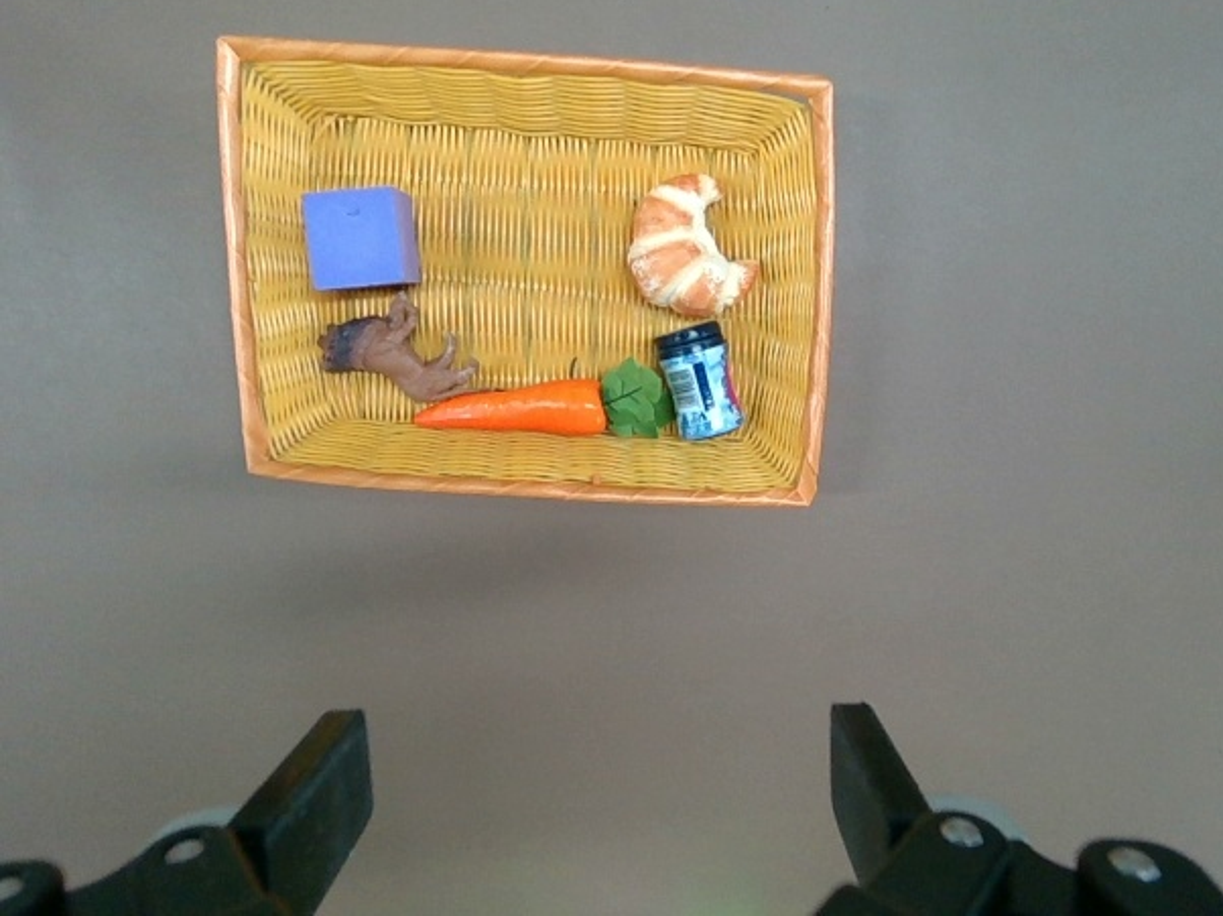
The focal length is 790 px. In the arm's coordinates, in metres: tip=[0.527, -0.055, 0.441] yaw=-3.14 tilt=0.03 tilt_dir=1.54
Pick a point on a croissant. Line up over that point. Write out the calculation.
Croissant: pixel (679, 267)
Spot straight below the gripper: (634, 431)
Gap right in the image ≈ 0.031 m
Gap up in the image ≈ 0.115 m
Image right, in the arm's axes = (cos(yaw), sin(yaw)) = (cos(-3.14), sin(-3.14)) = (-1.000, -0.002)
Image up, in the arm's axes = (-sin(yaw), cos(yaw)) = (0.002, -1.000)
Move = gap right × image right + gap up × image up = 0.031 × (-1.000, -0.002) + 0.115 × (0.002, -1.000) = (-0.031, -0.115) m
Target = tip + move = (0.527, -0.055) + (-0.031, -0.115) = (0.496, -0.170) m
Length of the move = √((-0.031)² + (-0.115)²) = 0.119 m
Lined up to begin with (within 0.02 m)? 0.119 ≥ 0.02, so no
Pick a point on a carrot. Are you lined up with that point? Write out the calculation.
Carrot: pixel (565, 407)
Spot straight below the gripper: (634, 431)
Gap right in the image ≈ -0.049 m
Gap up in the image ≈ 0.018 m
Image right, in the arm's axes = (cos(yaw), sin(yaw)) = (cos(-3.14), sin(-3.14)) = (-1.000, -0.002)
Image up, in the arm's axes = (-sin(yaw), cos(yaw)) = (0.002, -1.000)
Move = gap right × image right + gap up × image up = -0.049 × (-1.000, -0.002) + 0.018 × (0.002, -1.000) = (0.049, -0.018) m
Target = tip + move = (0.527, -0.055) + (0.049, -0.018) = (0.576, -0.073) m
Length of the move = √(0.049² + (-0.018)²) = 0.052 m
Lined up (within 0.02 m)? 0.052 ≥ 0.02, so no
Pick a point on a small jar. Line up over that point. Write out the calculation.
Small jar: pixel (693, 356)
Spot straight below the gripper: (634, 431)
Gap right in the image ≈ 0.041 m
Gap up in the image ≈ 0.054 m
Image right, in the arm's axes = (cos(yaw), sin(yaw)) = (cos(-3.14), sin(-3.14)) = (-1.000, -0.002)
Image up, in the arm's axes = (-sin(yaw), cos(yaw)) = (0.002, -1.000)
Move = gap right × image right + gap up × image up = 0.041 × (-1.000, -0.002) + 0.054 × (0.002, -1.000) = (-0.041, -0.054) m
Target = tip + move = (0.527, -0.055) + (-0.041, -0.054) = (0.486, -0.109) m
Length of the move = √((-0.041)² + (-0.054)²) = 0.068 m
Lined up to begin with (within 0.02 m)? 0.068 ≥ 0.02, so no
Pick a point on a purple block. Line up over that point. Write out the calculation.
Purple block: pixel (358, 226)
Spot straight below the gripper: (634, 431)
Gap right in the image ≈ -0.178 m
Gap up in the image ≈ 0.141 m
Image right, in the arm's axes = (cos(yaw), sin(yaw)) = (cos(-3.14), sin(-3.14)) = (-1.000, -0.002)
Image up, in the arm's axes = (-sin(yaw), cos(yaw)) = (0.002, -1.000)
Move = gap right × image right + gap up × image up = -0.178 × (-1.000, -0.002) + 0.141 × (0.002, -1.000) = (0.178, -0.141) m
Target = tip + move = (0.527, -0.055) + (0.178, -0.141) = (0.705, -0.196) m
Length of the move = √(0.178² + (-0.141)²) = 0.227 m
Lined up to begin with (within 0.02 m)? 0.227 ≥ 0.02, so no
